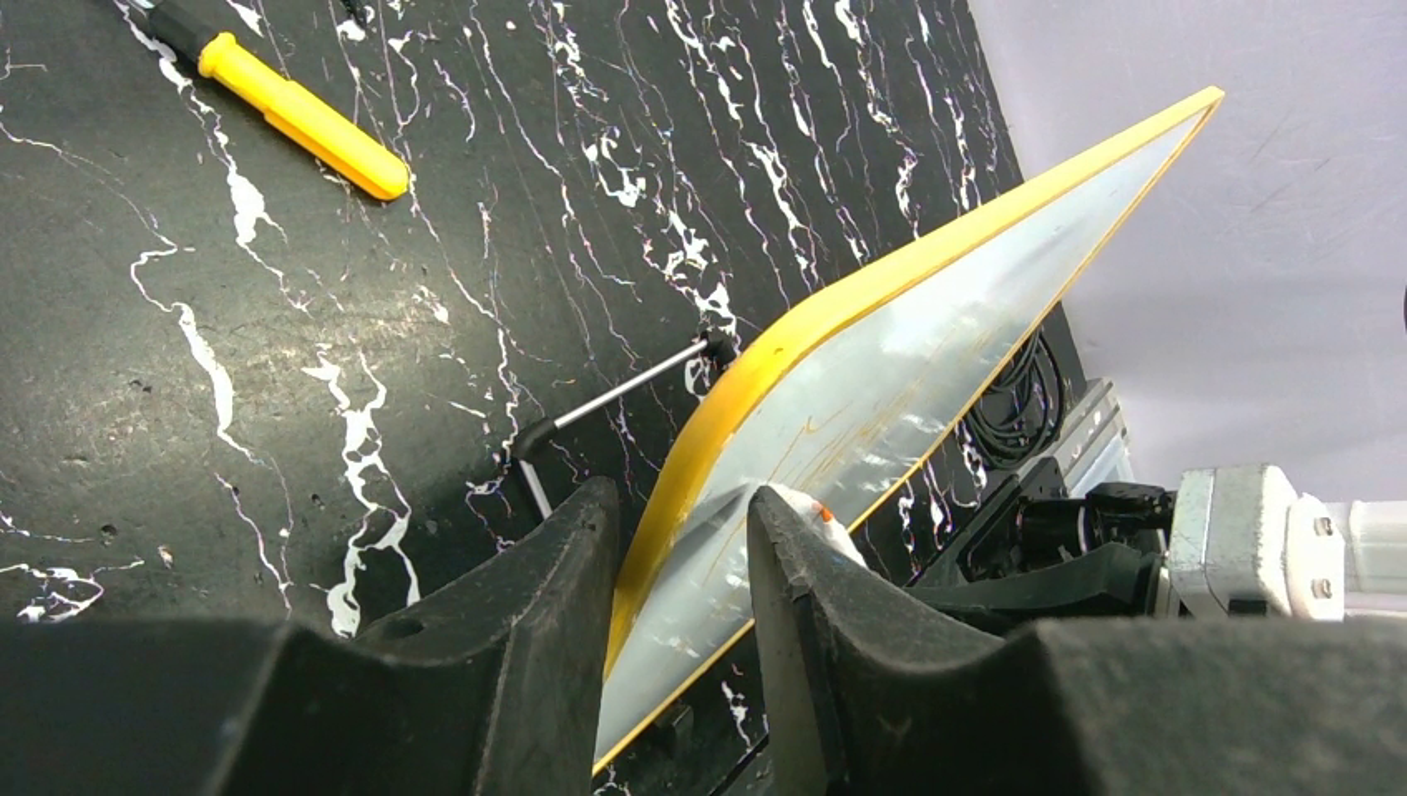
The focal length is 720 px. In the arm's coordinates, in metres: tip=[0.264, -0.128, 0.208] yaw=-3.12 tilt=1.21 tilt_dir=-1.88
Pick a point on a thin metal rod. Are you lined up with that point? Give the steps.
Thin metal rod: at (691, 352)
Where the gripper would land if lowered straight down: (375, 521)
Offset right in the image ≈ 0.168 m
Offset up in the image ≈ 0.103 m
Image right, in the arm's axes = (cos(yaw), sin(yaw)) = (cos(-3.12), sin(-3.12)) = (-1.000, -0.022)
Image up, in the arm's axes = (-sin(yaw), cos(yaw)) = (0.022, -1.000)
Move = offset right × image right + offset up × image up = 0.168 × (-1.000, -0.022) + 0.103 × (0.022, -1.000) = (-0.166, -0.107) m
Goal = tip + move = (0.264, -0.128) + (-0.166, -0.107) = (0.098, -0.235) m
Distance to move = √((-0.166)² + (-0.107)²) = 0.197 m
Lined up (within 0.02 m)? 0.197 ≥ 0.02, so no
